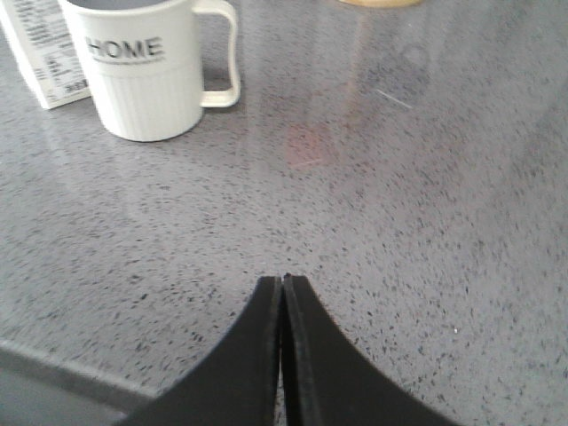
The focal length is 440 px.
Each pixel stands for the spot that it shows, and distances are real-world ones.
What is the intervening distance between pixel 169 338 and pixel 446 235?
16.1 cm

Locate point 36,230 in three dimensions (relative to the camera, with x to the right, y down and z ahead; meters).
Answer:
(-0.139, 0.016, 0.252)

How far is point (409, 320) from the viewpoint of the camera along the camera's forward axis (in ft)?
0.69

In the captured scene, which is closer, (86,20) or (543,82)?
(86,20)

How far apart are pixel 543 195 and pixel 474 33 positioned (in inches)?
9.24

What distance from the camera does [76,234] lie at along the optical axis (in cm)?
25.0

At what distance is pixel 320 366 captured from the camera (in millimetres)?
70

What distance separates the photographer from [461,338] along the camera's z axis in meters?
0.21

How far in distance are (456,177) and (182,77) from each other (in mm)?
192

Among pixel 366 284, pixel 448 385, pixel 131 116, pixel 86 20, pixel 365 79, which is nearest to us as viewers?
pixel 448 385

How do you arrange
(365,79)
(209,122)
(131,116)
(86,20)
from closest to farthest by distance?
(86,20) → (131,116) → (209,122) → (365,79)

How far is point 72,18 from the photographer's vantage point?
0.834ft

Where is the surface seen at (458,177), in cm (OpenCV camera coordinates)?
(11.7, -1.6, 28.9)

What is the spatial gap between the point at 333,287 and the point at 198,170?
0.404 ft

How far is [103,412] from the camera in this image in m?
0.19

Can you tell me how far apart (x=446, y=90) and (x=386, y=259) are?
19.7 centimetres

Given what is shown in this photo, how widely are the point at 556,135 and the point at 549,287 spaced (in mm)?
150

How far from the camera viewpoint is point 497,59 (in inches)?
16.01

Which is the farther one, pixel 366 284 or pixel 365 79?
pixel 365 79

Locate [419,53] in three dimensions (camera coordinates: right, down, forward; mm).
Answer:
(129, -139, 411)

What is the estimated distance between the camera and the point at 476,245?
0.25 meters

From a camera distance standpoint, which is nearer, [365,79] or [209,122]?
[209,122]

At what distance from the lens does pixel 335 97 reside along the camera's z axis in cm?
35.7
